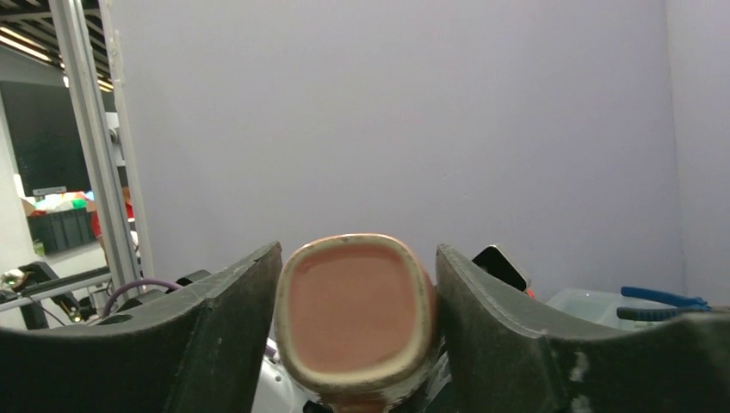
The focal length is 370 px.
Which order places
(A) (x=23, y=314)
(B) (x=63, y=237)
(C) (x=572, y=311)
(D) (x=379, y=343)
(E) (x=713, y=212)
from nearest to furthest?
(D) (x=379, y=343)
(C) (x=572, y=311)
(E) (x=713, y=212)
(A) (x=23, y=314)
(B) (x=63, y=237)

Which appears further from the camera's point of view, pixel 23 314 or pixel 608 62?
pixel 23 314

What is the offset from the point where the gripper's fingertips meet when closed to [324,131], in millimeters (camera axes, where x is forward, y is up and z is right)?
(534, 153, -82)

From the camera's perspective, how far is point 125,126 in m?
0.671

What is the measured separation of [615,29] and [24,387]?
0.887 metres

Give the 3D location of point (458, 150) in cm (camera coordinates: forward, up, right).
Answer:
(68.9, 10.1, 16.0)

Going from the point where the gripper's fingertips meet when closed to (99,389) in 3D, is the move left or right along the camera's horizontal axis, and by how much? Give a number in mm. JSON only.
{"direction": "left", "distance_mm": 32}

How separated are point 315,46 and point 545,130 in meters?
0.452

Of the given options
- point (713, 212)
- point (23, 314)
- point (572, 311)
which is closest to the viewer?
point (572, 311)

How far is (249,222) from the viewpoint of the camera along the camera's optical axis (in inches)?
27.03

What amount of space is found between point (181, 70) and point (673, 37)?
2.984 feet

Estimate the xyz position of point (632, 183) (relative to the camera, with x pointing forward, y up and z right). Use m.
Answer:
(0.712, 0.041, 0.501)

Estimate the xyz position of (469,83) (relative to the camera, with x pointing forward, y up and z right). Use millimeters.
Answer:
(686, 223, 180)

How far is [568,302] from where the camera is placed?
2.098 feet

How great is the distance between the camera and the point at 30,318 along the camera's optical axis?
1.064 m

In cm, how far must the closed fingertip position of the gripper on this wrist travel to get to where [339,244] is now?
4.1

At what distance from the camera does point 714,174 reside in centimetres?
65.0

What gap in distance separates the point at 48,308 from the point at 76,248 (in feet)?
10.215

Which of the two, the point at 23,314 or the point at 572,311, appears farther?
the point at 23,314

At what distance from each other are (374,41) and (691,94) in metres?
0.584

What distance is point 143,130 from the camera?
0.673 meters

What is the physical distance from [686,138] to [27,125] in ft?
4.039

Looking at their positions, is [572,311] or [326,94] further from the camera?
[326,94]

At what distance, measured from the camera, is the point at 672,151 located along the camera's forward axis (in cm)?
71.2

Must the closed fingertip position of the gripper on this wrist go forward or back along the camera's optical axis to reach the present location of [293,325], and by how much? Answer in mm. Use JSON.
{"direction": "back", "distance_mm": 47}

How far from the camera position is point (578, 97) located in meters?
0.694

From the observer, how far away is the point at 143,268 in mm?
682
